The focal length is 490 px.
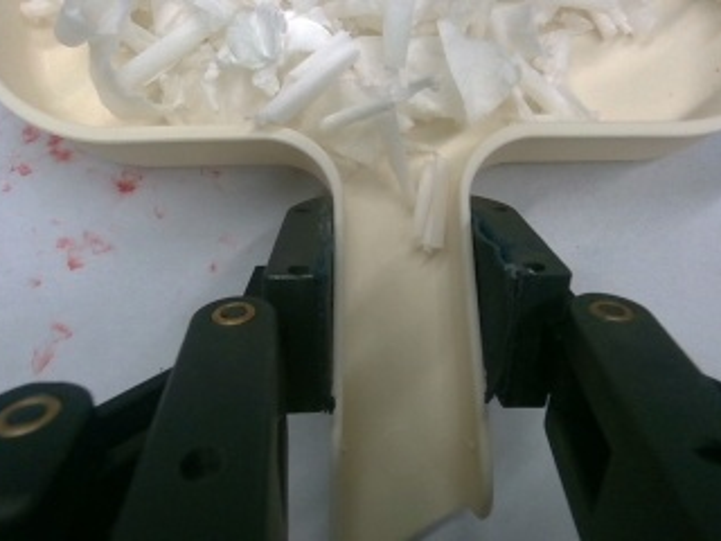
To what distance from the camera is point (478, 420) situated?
79mm

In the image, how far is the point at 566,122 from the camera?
0.082 meters

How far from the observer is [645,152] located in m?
0.092

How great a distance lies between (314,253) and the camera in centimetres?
7.0

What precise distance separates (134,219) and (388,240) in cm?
6.2

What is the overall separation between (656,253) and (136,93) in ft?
0.369

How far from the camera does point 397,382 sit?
88mm

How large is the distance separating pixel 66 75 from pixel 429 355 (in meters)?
0.093

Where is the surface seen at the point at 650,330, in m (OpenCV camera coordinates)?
(0.036, 0.007, 0.059)

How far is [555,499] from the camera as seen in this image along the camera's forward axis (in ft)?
0.326

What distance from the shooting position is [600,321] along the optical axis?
0.060 m

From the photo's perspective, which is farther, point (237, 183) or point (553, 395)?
point (237, 183)

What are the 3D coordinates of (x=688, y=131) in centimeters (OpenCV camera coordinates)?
(5.6, -2.4, 8.1)

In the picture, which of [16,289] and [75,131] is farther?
[16,289]

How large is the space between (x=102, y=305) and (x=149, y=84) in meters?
0.050

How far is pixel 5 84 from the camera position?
0.287ft

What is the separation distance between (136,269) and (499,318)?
82 millimetres

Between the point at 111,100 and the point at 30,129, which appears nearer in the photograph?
the point at 111,100

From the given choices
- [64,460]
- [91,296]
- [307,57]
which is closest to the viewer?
[64,460]

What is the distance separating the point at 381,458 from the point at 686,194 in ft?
0.298

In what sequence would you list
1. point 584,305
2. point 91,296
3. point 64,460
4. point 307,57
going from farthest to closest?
point 91,296, point 307,57, point 584,305, point 64,460

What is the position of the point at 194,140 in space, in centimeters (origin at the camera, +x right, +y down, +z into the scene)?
(-2.8, -2.2, 8.2)

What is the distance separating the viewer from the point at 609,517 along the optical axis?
0.175 ft
